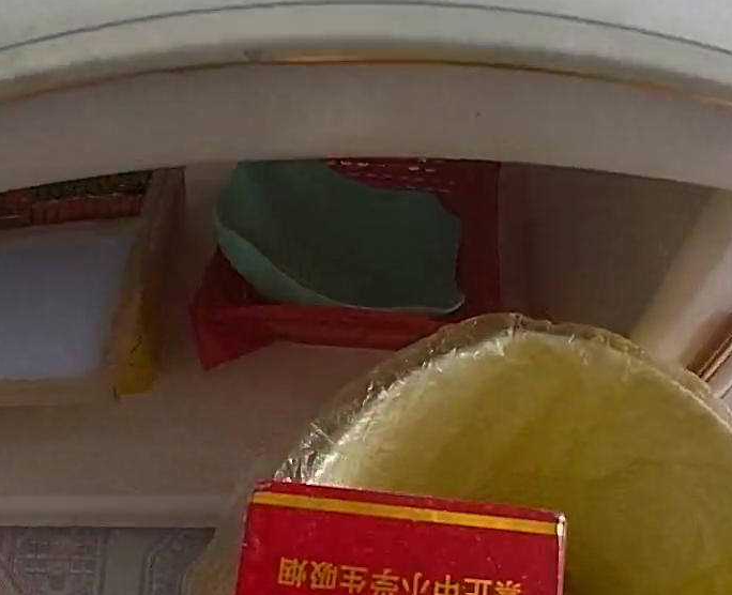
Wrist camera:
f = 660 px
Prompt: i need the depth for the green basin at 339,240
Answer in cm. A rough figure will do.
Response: 54 centimetres

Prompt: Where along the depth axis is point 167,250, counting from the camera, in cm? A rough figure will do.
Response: 47 centimetres

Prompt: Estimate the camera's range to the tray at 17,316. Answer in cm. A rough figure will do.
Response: 39 centimetres

